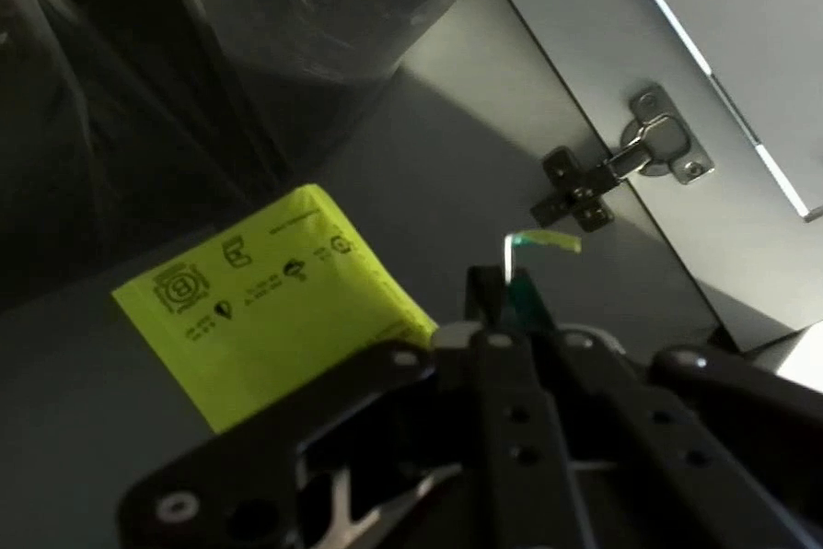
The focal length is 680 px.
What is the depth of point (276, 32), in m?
0.431
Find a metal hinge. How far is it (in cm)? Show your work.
Location: (660, 151)
Edges: (539, 223), (686, 125)
Apparent size = sqrt((686 - 539)^2 + (223 - 125)^2) = 177 px
Real size ≈ 10.5 cm
Distance from the camera = focal length * real size / apparent size = 680 * 10.5 / 177 = 40.3 cm
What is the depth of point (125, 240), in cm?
52.3
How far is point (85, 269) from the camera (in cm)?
51.3
